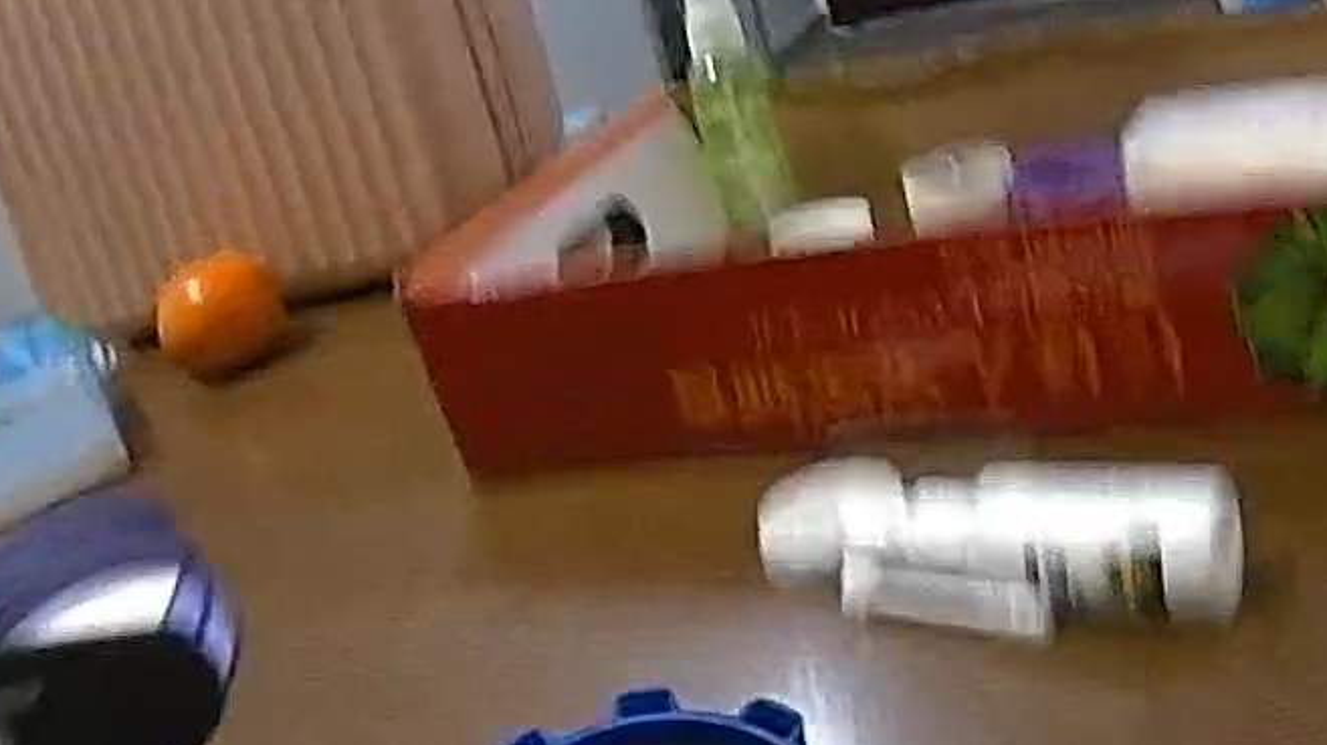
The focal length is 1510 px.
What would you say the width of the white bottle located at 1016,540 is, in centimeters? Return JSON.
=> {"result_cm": 4.1}
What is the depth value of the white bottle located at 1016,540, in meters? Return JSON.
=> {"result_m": 0.338}
